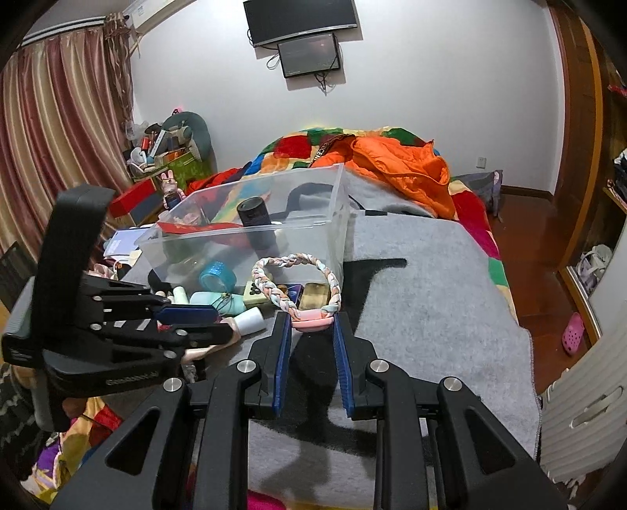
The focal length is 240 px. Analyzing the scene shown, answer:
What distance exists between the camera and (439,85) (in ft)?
3.850

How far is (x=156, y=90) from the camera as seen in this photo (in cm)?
145.3

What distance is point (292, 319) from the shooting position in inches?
4.69

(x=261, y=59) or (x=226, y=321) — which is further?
(x=261, y=59)

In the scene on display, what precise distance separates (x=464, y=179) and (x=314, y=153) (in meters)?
1.152

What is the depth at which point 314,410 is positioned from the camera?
5.60 inches

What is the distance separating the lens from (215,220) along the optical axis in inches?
15.71

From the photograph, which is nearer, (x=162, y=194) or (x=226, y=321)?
(x=226, y=321)

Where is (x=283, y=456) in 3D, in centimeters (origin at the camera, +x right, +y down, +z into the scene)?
(-1.5, 12.4, 11.6)

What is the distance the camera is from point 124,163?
60.40 inches

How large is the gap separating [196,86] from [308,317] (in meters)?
2.179

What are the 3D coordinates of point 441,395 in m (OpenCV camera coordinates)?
(0.043, 0.043, 0.060)

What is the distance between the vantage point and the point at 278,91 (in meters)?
1.458

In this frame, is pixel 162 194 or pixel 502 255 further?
pixel 162 194

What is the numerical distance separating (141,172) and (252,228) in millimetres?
2030

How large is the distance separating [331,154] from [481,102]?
1.587m

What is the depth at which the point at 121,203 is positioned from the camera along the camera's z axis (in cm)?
96.7

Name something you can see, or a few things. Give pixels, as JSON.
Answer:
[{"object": "braided pastel bracelet", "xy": [298, 275]}, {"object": "bin", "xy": [337, 220]}]
